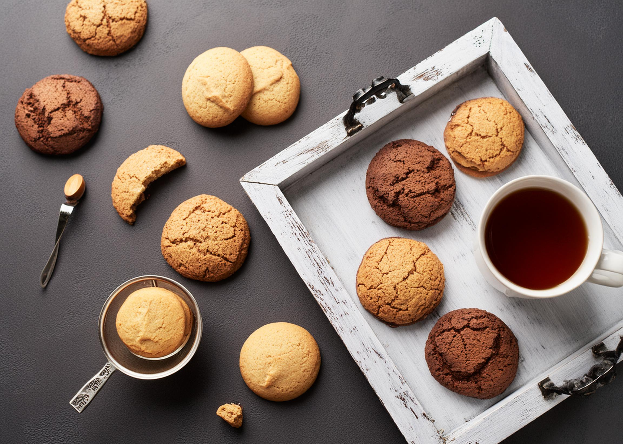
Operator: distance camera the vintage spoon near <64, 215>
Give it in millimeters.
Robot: 440 millimeters.
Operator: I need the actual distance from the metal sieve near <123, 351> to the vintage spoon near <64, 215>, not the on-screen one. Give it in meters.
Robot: About 0.114 meters.
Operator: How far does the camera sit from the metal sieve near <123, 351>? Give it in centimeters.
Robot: Roughly 40.2 centimeters.
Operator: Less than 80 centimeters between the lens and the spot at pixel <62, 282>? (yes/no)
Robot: yes
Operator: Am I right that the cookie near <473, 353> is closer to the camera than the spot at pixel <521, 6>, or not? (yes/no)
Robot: yes
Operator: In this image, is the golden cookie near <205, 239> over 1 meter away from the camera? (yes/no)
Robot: no
